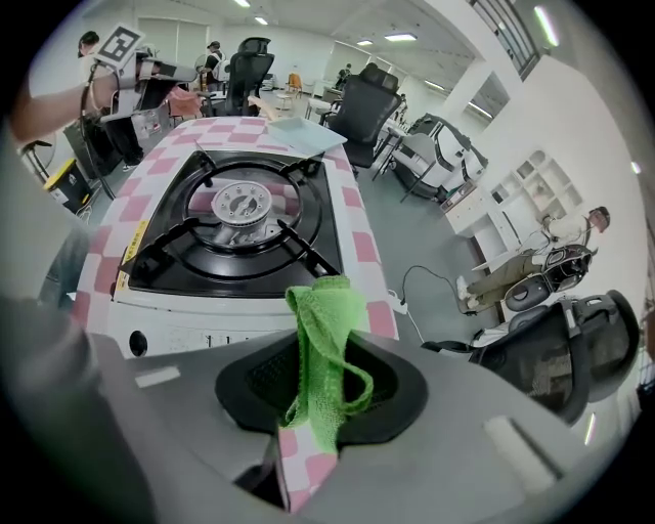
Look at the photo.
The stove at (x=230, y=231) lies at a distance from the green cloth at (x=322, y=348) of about 13.7 centimeters.
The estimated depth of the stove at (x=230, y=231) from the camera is 14.0 centimeters.
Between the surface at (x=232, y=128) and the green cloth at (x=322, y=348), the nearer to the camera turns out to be the green cloth at (x=322, y=348).
